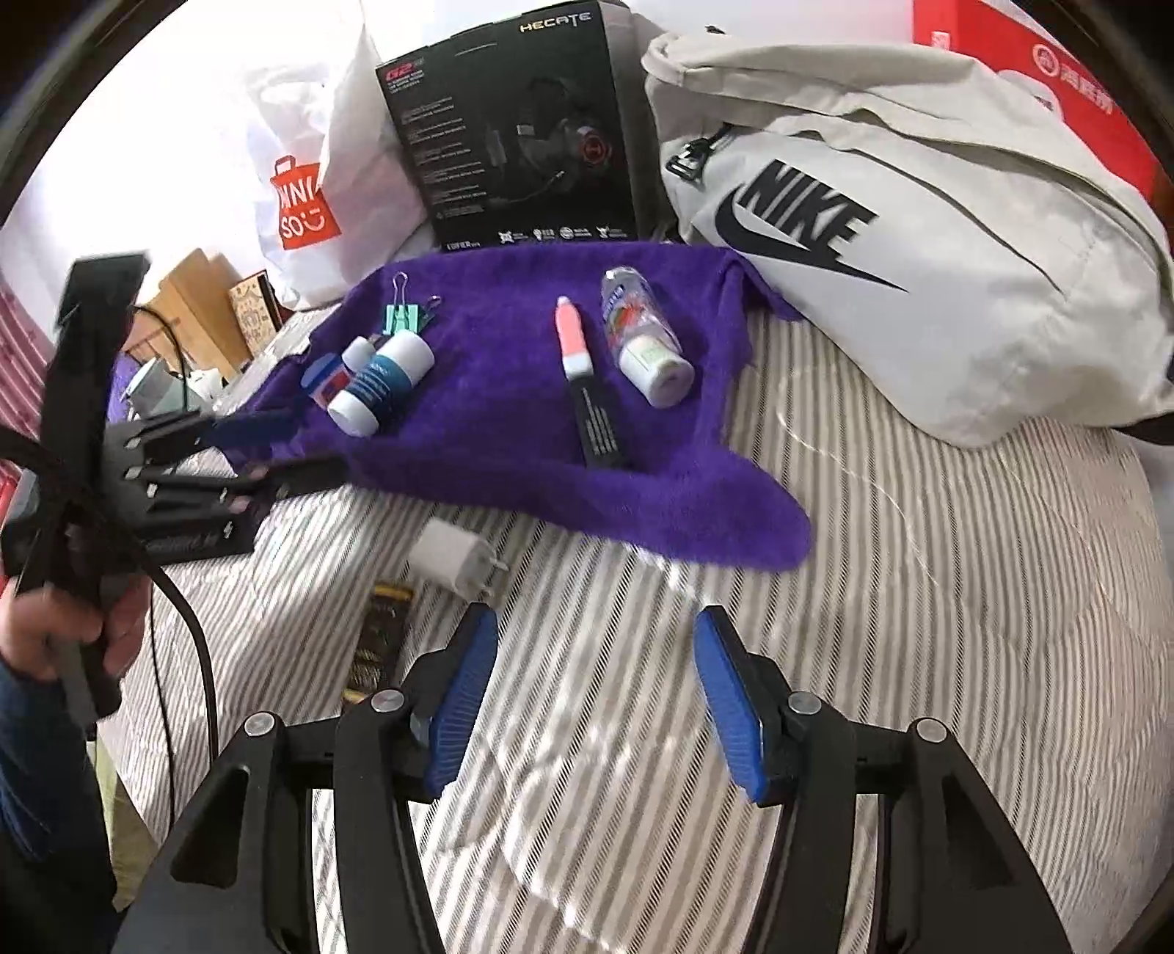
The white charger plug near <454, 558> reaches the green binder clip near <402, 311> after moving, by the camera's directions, 0.10 m to the left, 0.18 m up and 0.13 m forward.
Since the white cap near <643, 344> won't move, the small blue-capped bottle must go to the right in the image to meet it.
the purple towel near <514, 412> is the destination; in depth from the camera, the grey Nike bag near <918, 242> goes farther
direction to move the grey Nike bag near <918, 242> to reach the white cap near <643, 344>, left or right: left
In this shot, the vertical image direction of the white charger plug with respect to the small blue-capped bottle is down.
